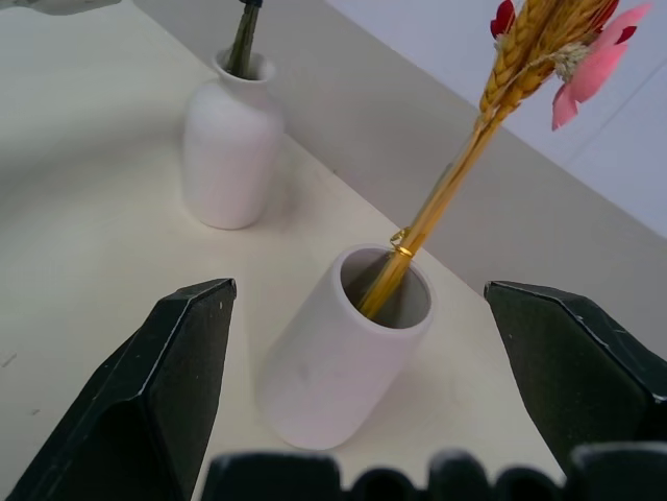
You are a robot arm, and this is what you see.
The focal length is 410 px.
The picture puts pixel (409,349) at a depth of 8 in.
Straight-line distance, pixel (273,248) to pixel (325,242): 2 in.
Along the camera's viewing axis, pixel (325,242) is 16 in out.
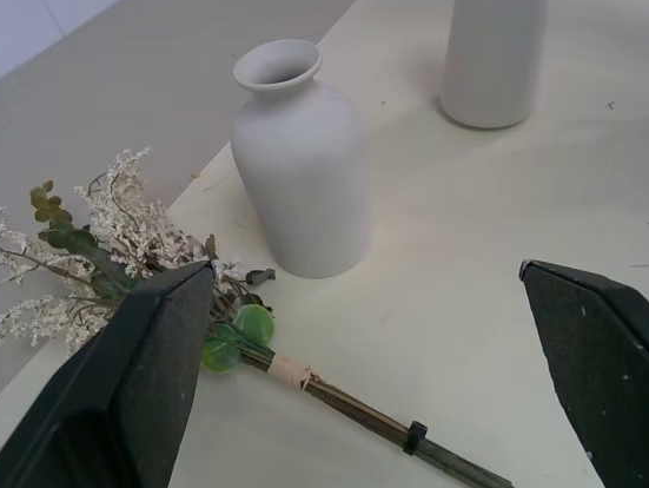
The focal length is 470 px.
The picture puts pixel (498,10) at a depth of 12 in.
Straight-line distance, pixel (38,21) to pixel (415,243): 25 in.
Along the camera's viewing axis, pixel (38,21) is 25 in out.
